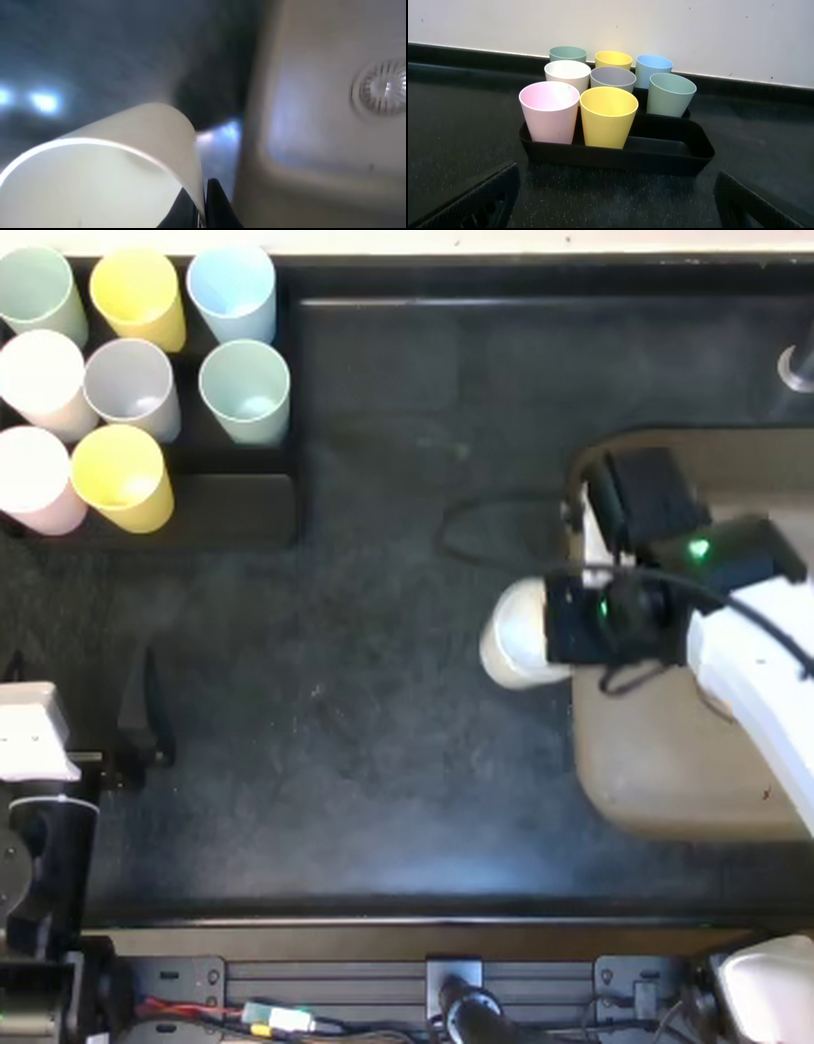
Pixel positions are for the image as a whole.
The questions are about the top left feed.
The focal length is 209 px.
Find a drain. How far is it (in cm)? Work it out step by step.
Pixel: (384, 85)
Opposite edges: (382, 62), (382, 114)
Apparent size = 114 − 62 = 52 px
Physical size ≈ 3.9 cm
Depth = focal length × physical size ÷ apparent size = 209 × 3.9 ÷ 52 = 15.7 cm
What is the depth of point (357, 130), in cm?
16.1
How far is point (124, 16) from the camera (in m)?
0.172
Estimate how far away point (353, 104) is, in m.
0.157
